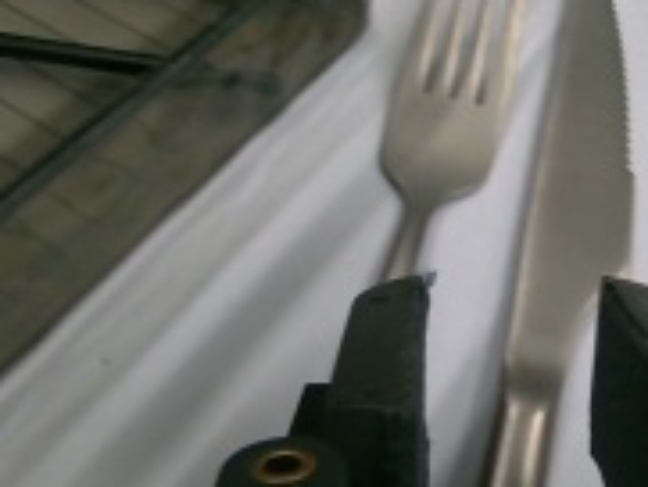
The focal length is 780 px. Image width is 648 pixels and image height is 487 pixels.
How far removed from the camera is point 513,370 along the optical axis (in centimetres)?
13.5

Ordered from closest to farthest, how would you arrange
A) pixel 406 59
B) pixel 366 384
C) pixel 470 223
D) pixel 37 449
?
pixel 366 384 < pixel 37 449 < pixel 470 223 < pixel 406 59

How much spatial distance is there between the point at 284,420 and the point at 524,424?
0.04 metres

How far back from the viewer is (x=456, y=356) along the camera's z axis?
0.14 meters

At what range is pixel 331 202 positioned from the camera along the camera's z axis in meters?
0.16

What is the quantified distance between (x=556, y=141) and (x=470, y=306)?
4.4 centimetres

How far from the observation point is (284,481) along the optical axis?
69mm

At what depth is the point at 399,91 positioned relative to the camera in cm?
17.2

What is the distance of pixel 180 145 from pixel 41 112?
4.1cm

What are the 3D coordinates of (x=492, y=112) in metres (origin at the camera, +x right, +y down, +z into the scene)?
(0.037, -0.028, 0.167)

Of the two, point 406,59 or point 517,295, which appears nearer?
point 517,295

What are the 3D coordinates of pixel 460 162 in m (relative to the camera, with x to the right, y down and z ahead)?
(0.029, -0.017, 0.161)

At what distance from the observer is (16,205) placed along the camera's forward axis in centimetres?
12.1

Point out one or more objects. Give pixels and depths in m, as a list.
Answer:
- fork [445, 116]: 0.167 m
- knife [545, 309]: 0.142 m

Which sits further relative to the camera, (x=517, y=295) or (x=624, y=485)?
(x=517, y=295)

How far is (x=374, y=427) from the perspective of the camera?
0.07 metres

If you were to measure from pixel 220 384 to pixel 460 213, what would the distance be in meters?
0.06

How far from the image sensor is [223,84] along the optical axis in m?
0.15
